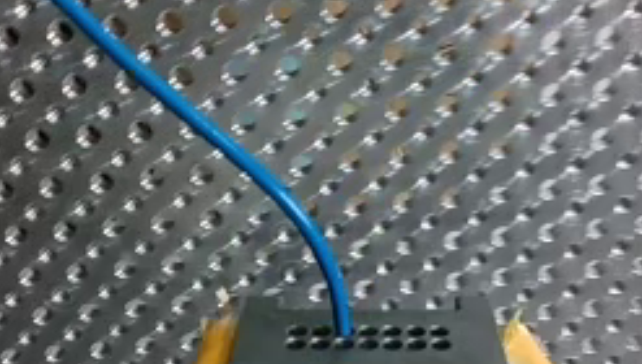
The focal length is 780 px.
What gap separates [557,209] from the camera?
0.321 m

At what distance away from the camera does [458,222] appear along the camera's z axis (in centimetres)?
32.5

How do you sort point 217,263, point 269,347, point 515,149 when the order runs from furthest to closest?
point 217,263, point 515,149, point 269,347

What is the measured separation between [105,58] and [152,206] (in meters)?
0.062

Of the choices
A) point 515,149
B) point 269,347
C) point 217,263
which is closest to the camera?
point 269,347

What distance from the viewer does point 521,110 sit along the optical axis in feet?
1.000

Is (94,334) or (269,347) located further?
(94,334)

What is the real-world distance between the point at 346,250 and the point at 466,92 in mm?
83

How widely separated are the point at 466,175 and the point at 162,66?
0.414 ft

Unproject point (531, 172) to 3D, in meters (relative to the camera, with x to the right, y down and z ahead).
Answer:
(0.086, -0.004, 0.316)

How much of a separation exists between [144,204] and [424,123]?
0.388ft

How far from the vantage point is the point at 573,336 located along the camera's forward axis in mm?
347

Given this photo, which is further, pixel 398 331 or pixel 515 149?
pixel 515 149

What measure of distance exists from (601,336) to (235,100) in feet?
0.637

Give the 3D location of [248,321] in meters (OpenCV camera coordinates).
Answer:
(-0.013, 0.024, 0.134)

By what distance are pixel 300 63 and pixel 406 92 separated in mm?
42

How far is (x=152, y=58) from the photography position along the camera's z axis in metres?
0.301

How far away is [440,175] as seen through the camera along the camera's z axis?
0.316 m

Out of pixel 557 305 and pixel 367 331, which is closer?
pixel 367 331

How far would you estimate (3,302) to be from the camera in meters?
0.342

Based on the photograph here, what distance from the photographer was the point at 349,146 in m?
0.312

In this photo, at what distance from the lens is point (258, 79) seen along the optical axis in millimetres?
302

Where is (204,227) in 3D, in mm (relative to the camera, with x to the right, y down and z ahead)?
(-49, 19, 327)
